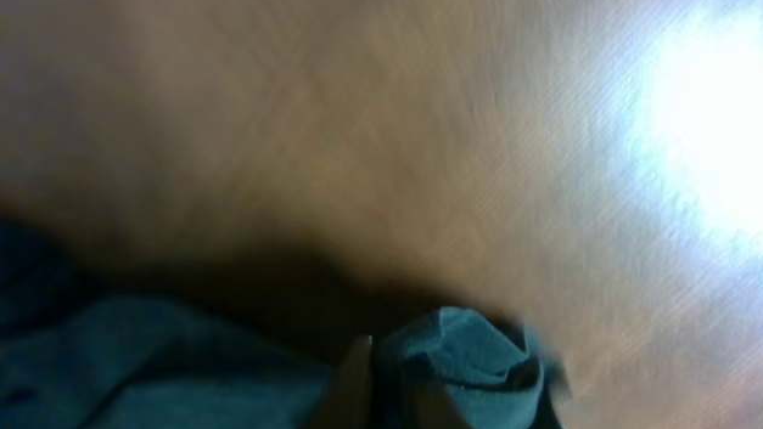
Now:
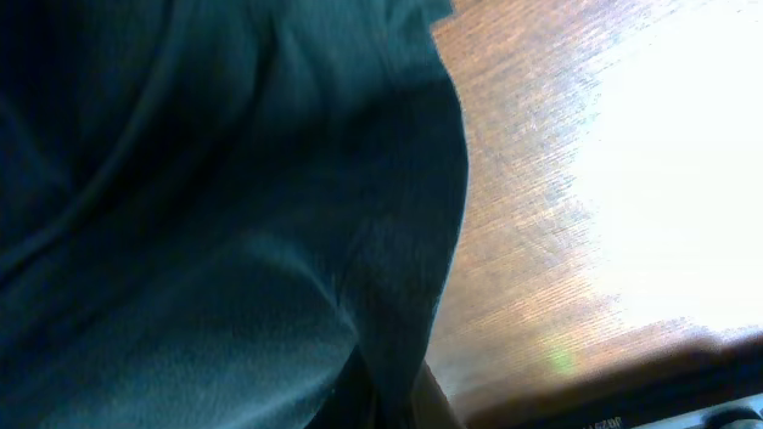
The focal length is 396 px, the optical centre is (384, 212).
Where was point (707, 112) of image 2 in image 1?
[704, 257]
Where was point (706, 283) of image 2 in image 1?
out of view
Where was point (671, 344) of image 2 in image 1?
out of view
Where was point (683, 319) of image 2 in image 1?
out of view
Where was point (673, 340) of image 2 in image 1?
out of view
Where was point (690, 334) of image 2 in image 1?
out of view
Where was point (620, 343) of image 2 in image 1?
out of view
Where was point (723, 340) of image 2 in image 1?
out of view
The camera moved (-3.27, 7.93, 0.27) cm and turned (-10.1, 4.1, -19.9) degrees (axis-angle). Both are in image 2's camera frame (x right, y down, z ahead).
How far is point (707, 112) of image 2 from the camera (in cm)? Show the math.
Match in image 1: (704, 257)
Lens distortion: small
Corrected for the turn = (704, 257) rotated by (10.1, -4.1, 19.9) degrees = (633, 281)
Parallax in y = 281 - 112 = 169 px
Pixels from centre = 281 - 212 = 69 px
Depth = (focal length * move down - pixels from centre * move ahead) / parallax = (396 * 7.93 - 69 * 0.27) / 169 = (3140.28 - 18.63) / 169 = 3121.65 / 169 = 18.5 cm
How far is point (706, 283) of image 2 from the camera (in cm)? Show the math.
Match in image 1: out of view, so can't triangulate
Depth ~ 21.5 cm
